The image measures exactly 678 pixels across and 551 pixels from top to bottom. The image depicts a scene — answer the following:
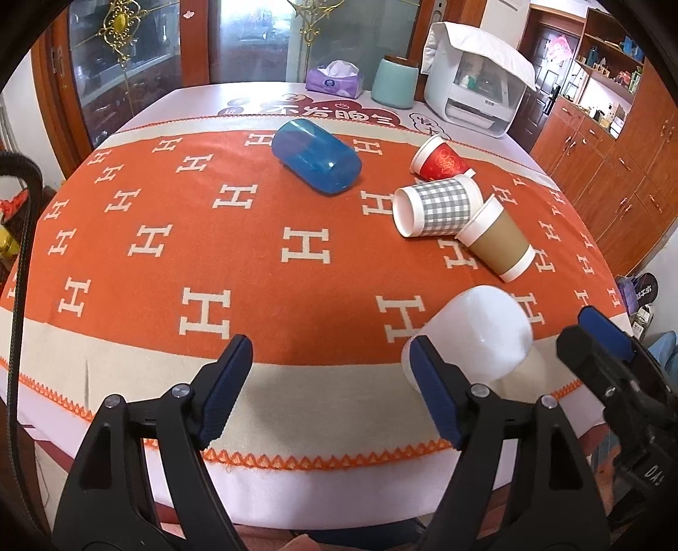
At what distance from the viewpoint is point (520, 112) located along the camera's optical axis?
2233 mm

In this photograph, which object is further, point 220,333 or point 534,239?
point 534,239

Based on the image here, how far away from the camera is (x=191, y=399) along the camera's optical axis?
0.07m

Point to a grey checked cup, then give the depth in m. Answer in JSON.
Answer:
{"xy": [437, 205], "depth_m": 0.245}

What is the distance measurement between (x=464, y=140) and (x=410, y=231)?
17.63 inches

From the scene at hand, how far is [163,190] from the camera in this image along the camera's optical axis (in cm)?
28.3

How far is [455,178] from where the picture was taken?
261mm

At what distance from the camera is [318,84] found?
0.55 metres

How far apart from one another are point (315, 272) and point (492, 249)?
0.624ft

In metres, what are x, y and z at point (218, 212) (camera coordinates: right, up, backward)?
(-0.130, 0.061, -0.270)

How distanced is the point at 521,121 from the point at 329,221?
3.55 metres

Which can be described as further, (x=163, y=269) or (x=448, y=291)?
(x=448, y=291)

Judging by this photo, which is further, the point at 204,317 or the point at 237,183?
the point at 237,183

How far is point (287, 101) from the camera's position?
0.51 meters

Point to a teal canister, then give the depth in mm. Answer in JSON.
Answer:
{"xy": [395, 80], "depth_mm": 511}

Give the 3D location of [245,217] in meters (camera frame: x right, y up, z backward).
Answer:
(-0.096, 0.054, -0.271)

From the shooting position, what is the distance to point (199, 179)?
30.2cm

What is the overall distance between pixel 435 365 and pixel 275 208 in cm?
24.4

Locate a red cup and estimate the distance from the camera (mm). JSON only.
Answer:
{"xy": [441, 160], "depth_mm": 315}

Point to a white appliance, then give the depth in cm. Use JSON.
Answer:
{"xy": [474, 89], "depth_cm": 49.0}

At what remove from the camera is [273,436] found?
0.15 metres

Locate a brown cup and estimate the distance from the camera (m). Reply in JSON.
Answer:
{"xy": [496, 240], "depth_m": 0.238}

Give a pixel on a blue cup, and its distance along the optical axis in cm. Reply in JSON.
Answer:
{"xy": [316, 156], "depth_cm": 27.9}
